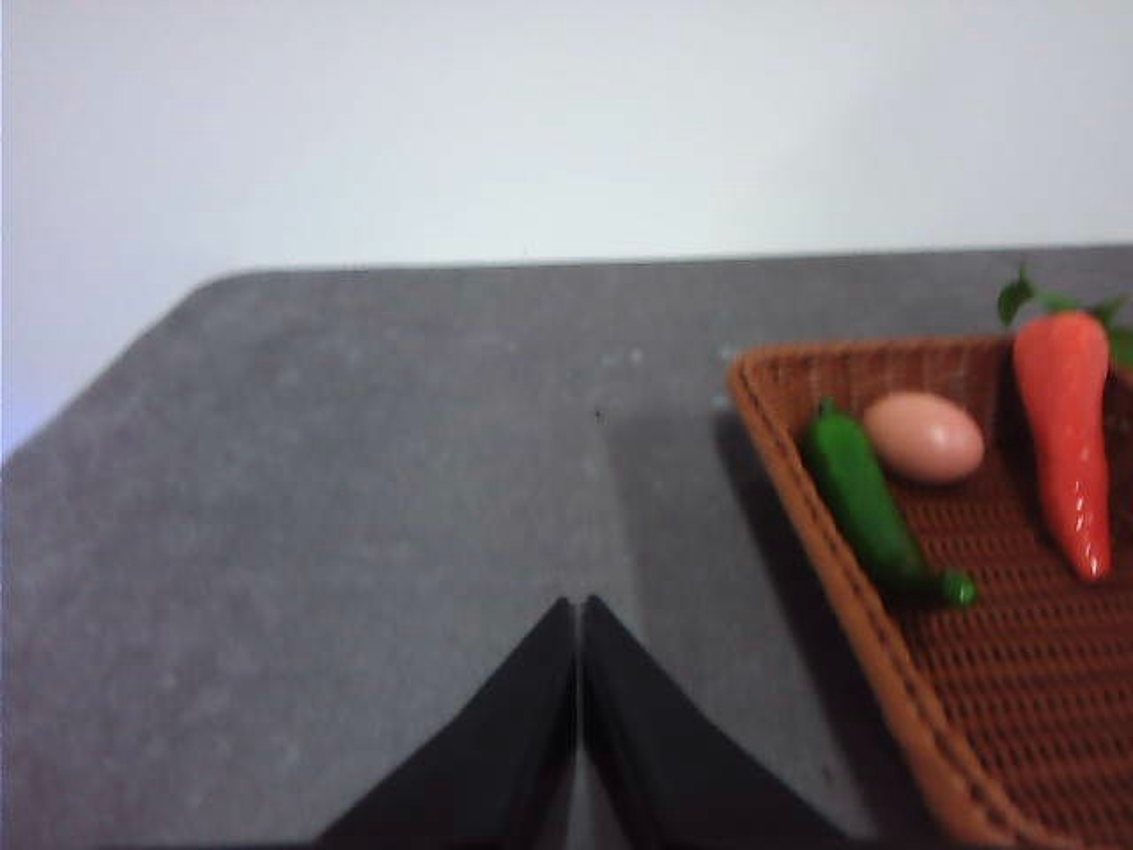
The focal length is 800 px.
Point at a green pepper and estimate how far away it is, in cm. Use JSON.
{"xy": [866, 498], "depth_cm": 35.7}
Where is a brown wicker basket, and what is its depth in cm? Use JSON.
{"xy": [832, 583], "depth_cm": 27.6}
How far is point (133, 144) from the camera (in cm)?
68.6
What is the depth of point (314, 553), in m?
0.396
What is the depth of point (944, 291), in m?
0.659
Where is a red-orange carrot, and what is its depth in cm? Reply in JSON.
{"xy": [1064, 434], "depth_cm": 36.8}
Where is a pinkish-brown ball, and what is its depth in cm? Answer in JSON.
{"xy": [926, 438], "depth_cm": 38.6}
